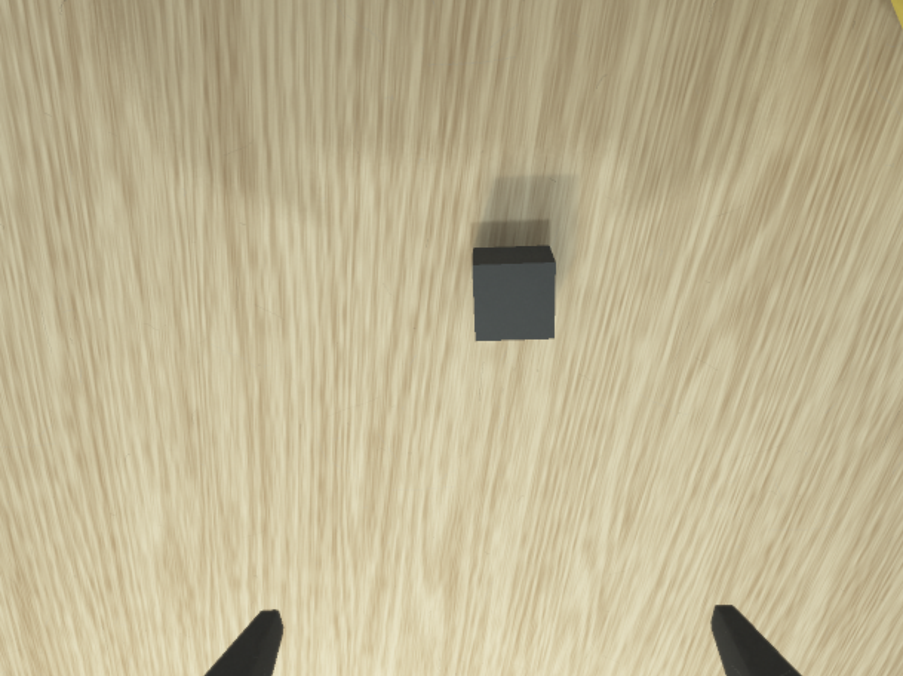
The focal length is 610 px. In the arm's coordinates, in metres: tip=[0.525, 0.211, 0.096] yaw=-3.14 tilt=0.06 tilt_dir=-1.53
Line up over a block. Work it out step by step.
Block: at (513, 292)
Spot straight below the gripper: (489, 353)
Offset right in the picture ≈ 0.007 m
Offset up in the picture ≈ 0.029 m
Picture right, in the arm's axes = (cos(yaw), sin(yaw)) = (cos(-3.14), sin(-3.14)) = (-1.000, -0.002)
Picture up, in the arm's axes = (-sin(yaw), cos(yaw)) = (0.002, -1.000)
Move = offset right × picture right + offset up × picture up = 0.007 × (-1.000, -0.002) + 0.029 × (0.002, -1.000) = (-0.007, -0.029) m
Goal = tip + move = (0.525, 0.211) + (-0.007, -0.029) = (0.518, 0.182) m
Distance to move = √((-0.007)² + (-0.029)²) = 0.030 m
Already lined up (within 0.02 m)? 0.030 ≥ 0.02, so no
